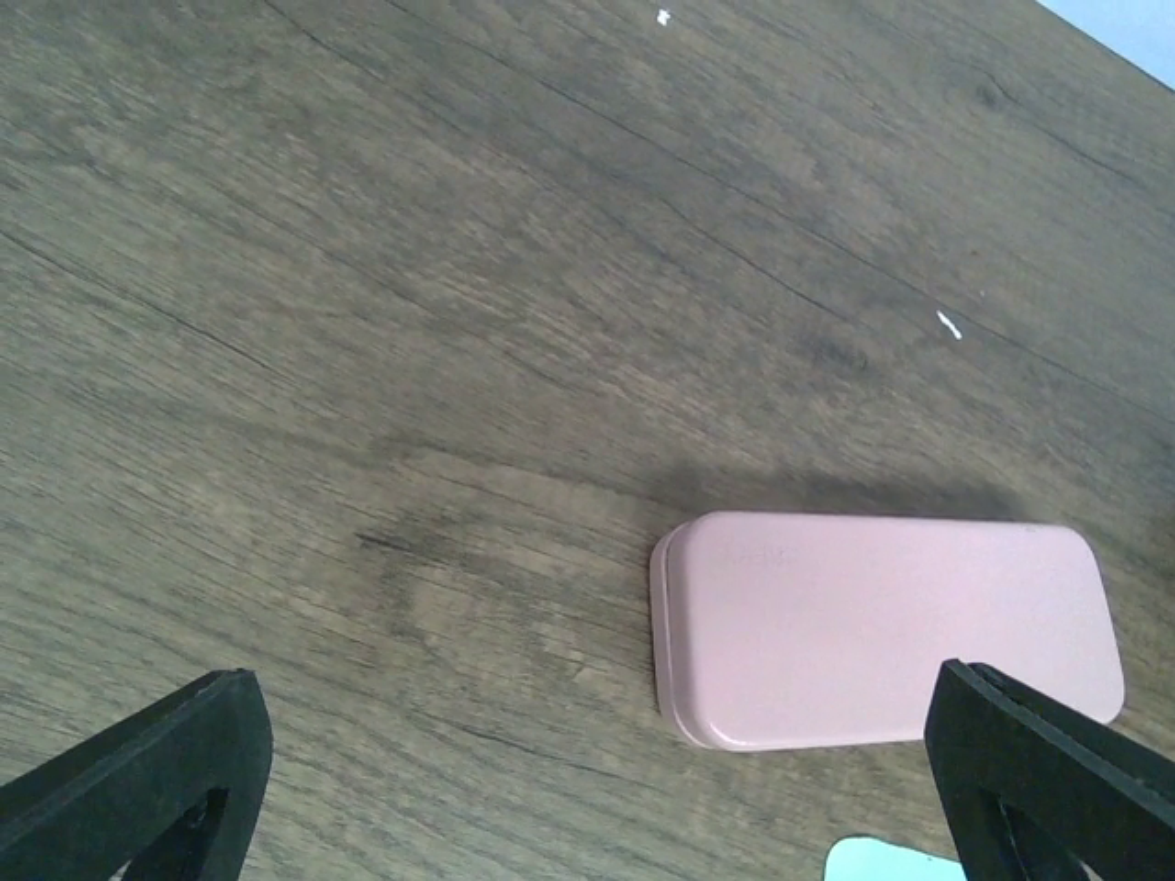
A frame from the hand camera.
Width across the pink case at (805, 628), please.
About 6.7 cm.
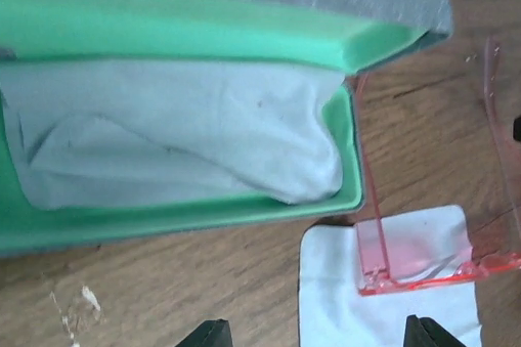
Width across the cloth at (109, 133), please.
About 5.7 cm.
